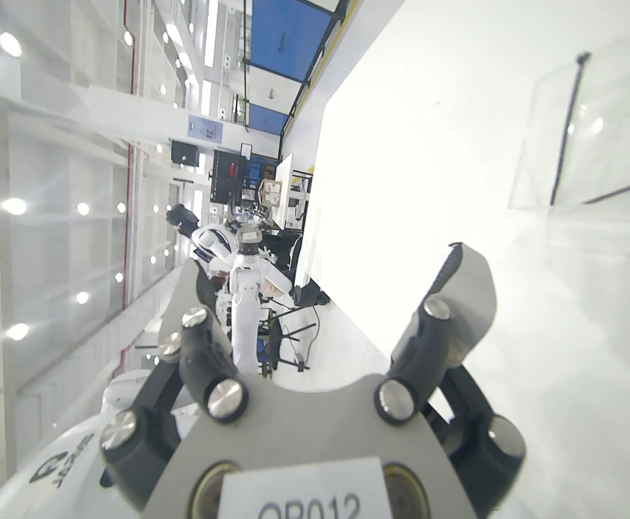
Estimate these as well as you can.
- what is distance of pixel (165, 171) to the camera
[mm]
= 5267
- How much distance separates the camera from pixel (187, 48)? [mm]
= 4632
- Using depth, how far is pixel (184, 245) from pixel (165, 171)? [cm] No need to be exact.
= 199
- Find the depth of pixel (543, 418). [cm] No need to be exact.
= 16
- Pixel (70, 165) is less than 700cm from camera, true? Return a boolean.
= True
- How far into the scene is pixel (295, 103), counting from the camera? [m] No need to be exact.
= 4.21
